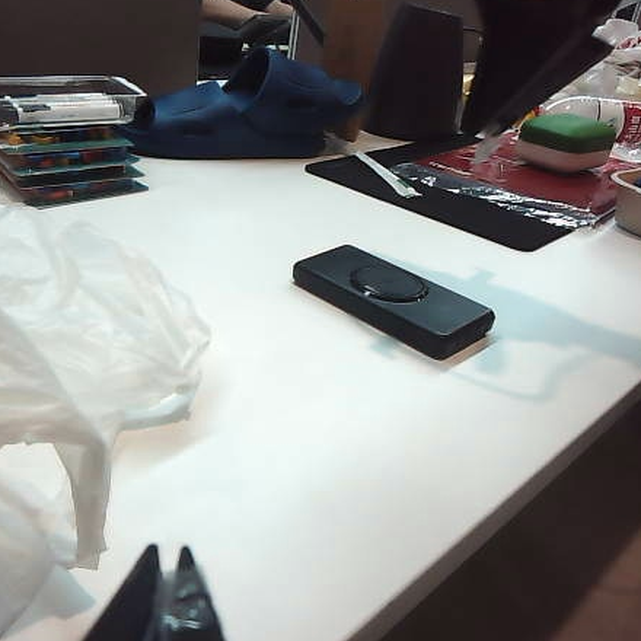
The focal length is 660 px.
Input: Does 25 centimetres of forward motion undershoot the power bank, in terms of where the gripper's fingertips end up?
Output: yep
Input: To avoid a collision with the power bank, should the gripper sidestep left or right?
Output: left
